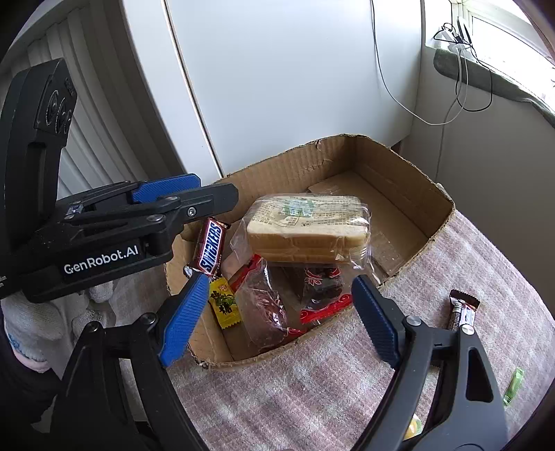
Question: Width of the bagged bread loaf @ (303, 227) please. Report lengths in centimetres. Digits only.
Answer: 10.5

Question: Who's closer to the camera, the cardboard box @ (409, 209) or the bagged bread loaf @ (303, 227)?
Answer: bagged bread loaf

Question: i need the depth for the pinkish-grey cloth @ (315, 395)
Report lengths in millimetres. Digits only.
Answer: 129

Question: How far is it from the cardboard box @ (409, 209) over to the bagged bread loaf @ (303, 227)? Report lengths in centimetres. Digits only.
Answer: 14.7

